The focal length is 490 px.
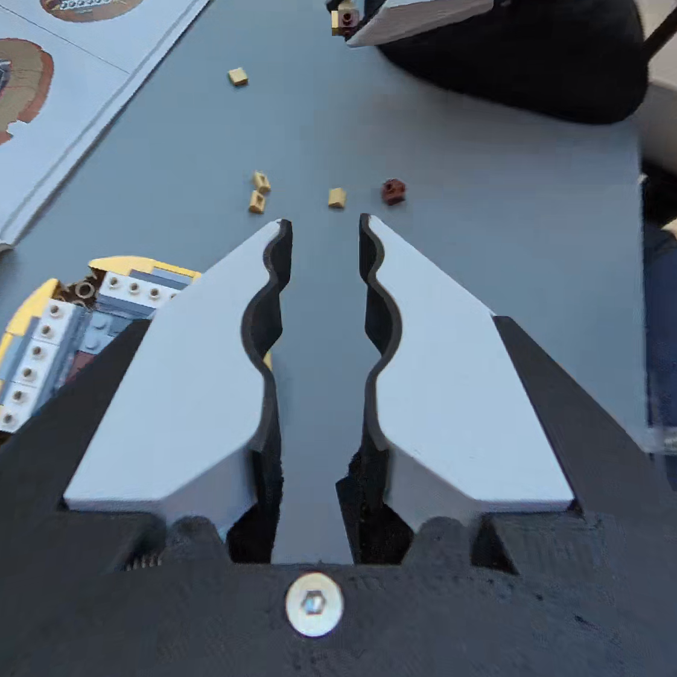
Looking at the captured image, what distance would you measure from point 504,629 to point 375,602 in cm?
1.3

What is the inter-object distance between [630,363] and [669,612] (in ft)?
0.75

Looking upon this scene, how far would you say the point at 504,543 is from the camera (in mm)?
64

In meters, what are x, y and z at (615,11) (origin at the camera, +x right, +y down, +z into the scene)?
(0.176, -0.208, 0.283)

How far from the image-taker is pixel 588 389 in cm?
24.9

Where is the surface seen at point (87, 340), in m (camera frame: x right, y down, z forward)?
(-0.095, -0.001, 0.184)

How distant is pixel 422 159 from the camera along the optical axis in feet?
0.83

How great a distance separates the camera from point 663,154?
37.0 cm

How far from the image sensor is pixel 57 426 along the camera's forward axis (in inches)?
2.99

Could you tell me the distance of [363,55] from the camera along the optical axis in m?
0.26

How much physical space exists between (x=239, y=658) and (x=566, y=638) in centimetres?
3.2

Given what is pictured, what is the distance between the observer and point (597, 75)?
0.27 meters

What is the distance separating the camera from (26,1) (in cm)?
21.7

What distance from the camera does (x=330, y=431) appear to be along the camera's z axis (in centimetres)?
21.7

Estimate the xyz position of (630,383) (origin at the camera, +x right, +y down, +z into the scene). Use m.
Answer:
(0.147, 0.020, 0.254)
